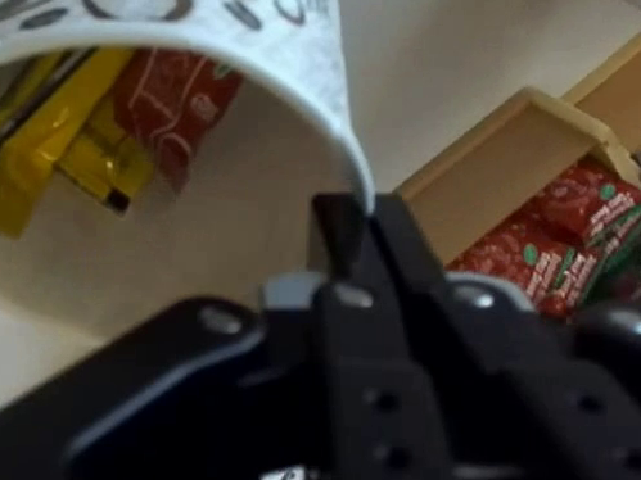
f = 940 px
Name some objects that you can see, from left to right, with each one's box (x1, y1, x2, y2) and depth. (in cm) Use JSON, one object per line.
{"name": "red condiment packet", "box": [447, 216, 575, 303], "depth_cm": 42.8}
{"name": "red condiment packet", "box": [534, 249, 600, 318], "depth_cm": 42.3}

